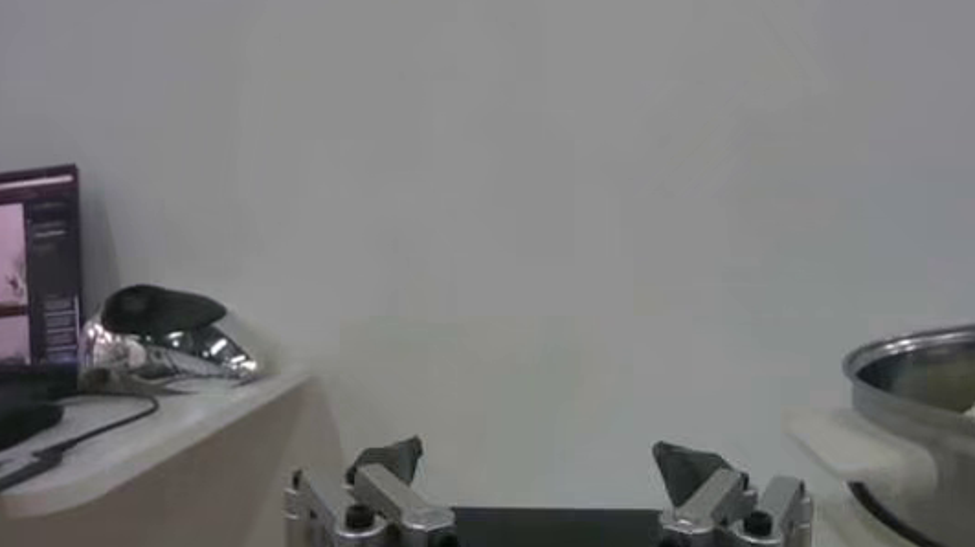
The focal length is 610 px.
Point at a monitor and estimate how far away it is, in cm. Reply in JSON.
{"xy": [4, 217], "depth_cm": 70.0}
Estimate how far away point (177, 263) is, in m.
0.720
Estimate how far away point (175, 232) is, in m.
0.716
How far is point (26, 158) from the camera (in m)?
0.730
